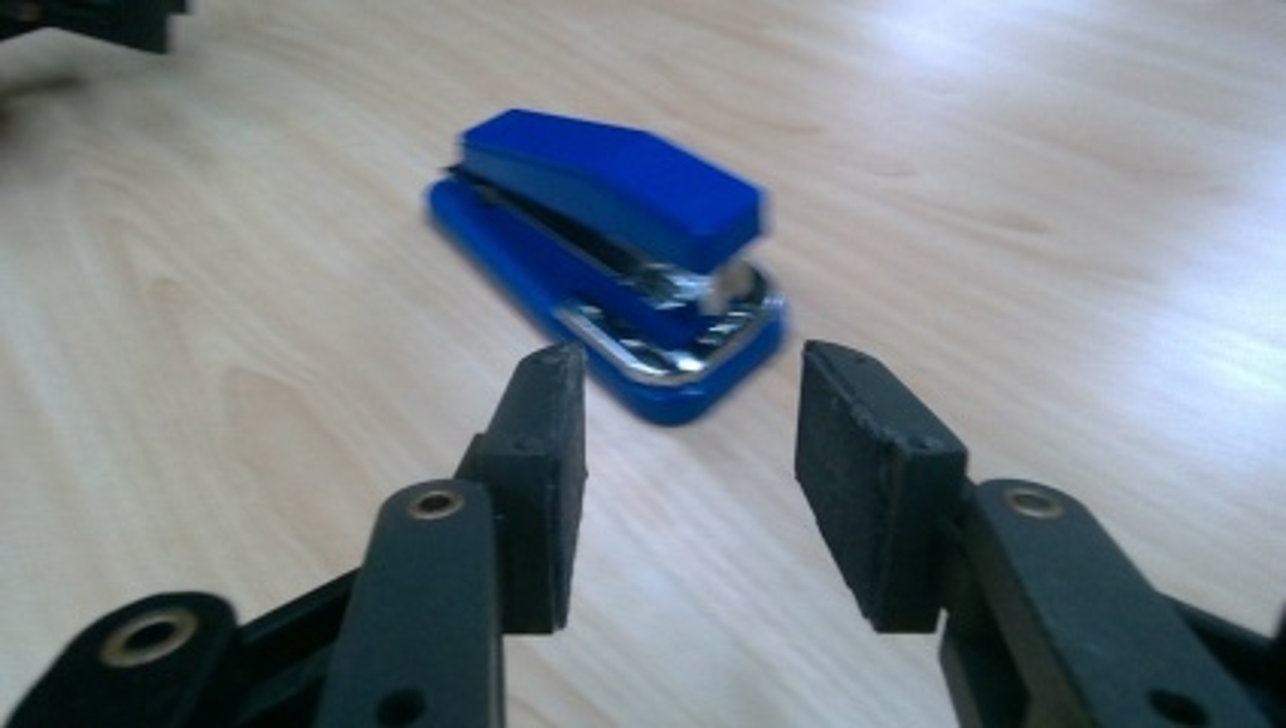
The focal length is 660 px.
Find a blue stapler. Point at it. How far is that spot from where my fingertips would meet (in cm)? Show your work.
Where the fingertips would meet: at (693, 414), depth ≈ 11.2 cm
Blue stapler: at (605, 222), depth ≈ 17.2 cm
Ahead = object depth - fingertip depth = 17.2 - 11.2 = 6.0 cm
Right of the fingertips ≈ -1.8 cm
Down from the fingertips ≈ -4.5 cm
Distance = √(ahead² + right² + down²) = √(6.0² + (-1.8)² + (-4.5)²) = 7.7 cm
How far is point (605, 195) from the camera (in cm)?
16.6
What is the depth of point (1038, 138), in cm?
25.4
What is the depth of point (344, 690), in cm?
5.0
